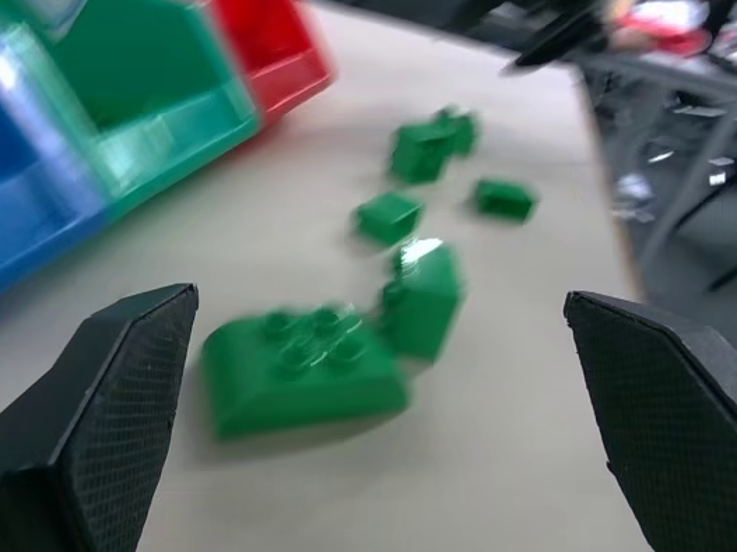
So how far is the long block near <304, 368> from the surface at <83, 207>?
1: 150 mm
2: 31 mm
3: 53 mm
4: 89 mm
4
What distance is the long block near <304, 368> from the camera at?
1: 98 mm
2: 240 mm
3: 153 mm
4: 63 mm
3
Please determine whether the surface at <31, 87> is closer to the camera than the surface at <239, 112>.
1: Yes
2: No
1
